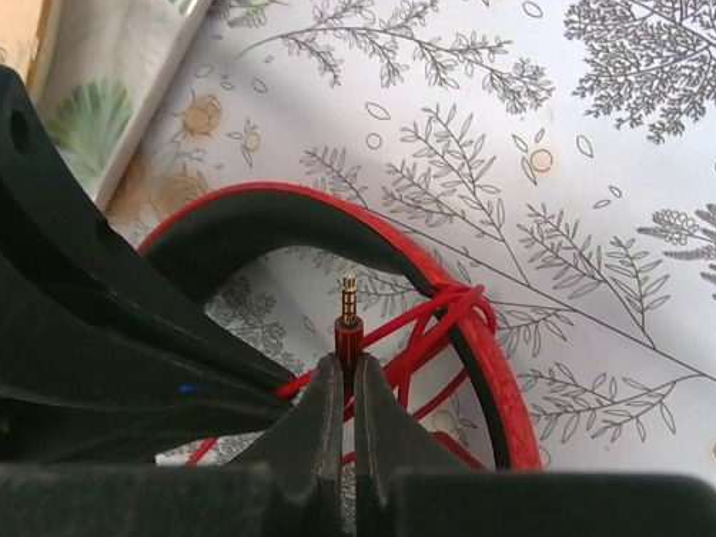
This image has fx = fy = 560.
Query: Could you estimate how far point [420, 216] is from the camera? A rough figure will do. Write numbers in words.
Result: Twenty-one centimetres.
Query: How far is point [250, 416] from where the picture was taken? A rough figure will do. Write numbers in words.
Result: Fifteen centimetres.
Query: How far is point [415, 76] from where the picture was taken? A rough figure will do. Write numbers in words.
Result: Twenty-one centimetres.
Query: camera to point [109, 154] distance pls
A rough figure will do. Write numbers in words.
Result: Twenty-six centimetres.
